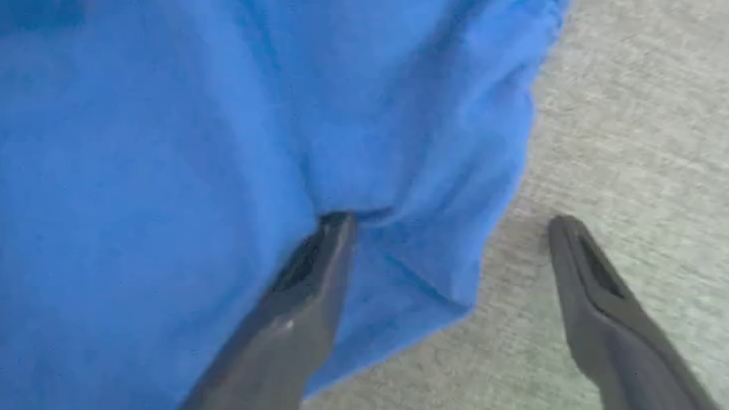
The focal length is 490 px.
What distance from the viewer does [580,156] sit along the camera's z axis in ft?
0.331

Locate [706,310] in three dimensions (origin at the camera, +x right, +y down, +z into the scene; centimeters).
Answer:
(7.2, 2.3, 9.7)

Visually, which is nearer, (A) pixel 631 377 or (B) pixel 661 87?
(A) pixel 631 377

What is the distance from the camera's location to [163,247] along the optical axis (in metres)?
0.112

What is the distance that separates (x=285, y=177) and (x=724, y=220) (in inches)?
3.65

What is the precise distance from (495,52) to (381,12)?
0.076 ft

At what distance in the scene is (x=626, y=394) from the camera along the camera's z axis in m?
0.067

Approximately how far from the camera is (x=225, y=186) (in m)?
0.105

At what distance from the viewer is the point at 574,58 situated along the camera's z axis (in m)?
0.101

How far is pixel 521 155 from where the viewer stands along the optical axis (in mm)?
96

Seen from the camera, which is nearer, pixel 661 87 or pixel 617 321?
pixel 617 321

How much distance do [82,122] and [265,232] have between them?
5.1 cm

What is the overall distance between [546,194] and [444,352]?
40 mm

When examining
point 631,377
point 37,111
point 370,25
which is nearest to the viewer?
point 631,377

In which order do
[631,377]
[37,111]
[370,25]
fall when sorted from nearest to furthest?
1. [631,377]
2. [370,25]
3. [37,111]

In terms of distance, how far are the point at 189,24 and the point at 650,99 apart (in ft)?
0.315

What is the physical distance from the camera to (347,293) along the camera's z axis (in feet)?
0.357

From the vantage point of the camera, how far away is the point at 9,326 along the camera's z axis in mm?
117

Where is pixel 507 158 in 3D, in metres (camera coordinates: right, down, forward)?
(0.028, -0.009, 0.095)

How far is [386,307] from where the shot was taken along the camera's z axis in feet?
0.353

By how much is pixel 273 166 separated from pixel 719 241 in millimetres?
95

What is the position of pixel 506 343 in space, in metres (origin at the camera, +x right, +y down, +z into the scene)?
(0.031, 0.030, 0.105)
